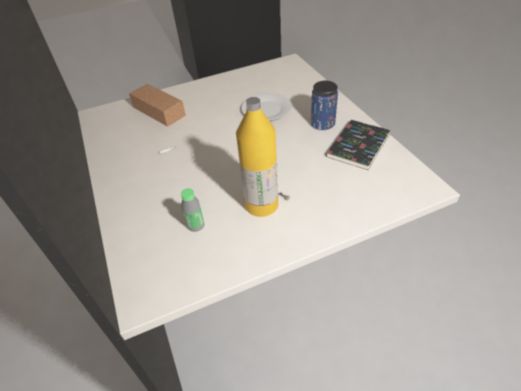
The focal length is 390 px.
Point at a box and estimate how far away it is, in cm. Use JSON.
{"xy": [157, 104], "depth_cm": 129.1}
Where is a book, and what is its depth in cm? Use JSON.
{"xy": [358, 144], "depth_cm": 115.2}
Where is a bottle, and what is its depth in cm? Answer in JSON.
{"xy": [258, 160], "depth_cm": 86.5}
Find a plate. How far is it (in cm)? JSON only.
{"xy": [272, 105], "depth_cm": 134.6}
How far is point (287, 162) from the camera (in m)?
1.139
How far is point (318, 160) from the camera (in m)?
1.136
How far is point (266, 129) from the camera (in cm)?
83.2
